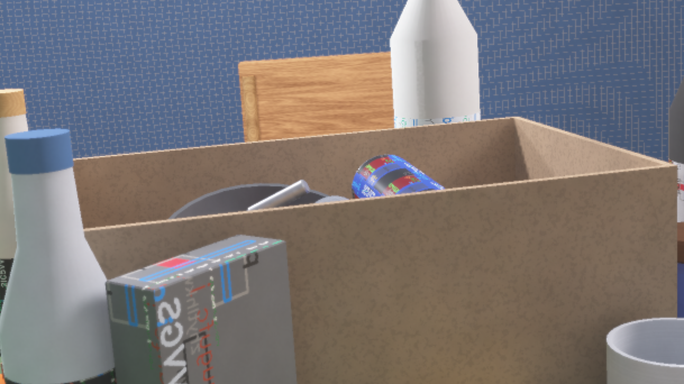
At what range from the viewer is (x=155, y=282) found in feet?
1.56

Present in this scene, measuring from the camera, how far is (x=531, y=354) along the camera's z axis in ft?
2.03

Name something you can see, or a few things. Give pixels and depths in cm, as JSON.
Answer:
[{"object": "bottle", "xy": [56, 320], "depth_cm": 47.7}]

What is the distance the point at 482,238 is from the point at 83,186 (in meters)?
0.35

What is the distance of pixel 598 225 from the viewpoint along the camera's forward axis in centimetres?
61.2

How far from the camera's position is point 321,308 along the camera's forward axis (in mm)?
584

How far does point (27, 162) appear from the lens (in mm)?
473

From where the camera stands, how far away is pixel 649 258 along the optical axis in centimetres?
62.4

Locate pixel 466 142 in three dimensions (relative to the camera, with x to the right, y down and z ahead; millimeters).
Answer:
(106, -43, 854)

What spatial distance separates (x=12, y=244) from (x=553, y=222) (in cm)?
37.8

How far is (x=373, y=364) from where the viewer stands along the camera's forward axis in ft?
1.96

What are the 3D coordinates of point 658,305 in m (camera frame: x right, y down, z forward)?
(0.200, 0.072, 0.632)

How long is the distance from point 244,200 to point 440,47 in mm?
324

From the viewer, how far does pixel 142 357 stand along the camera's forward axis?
0.48 metres

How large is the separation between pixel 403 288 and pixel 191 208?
0.20 metres
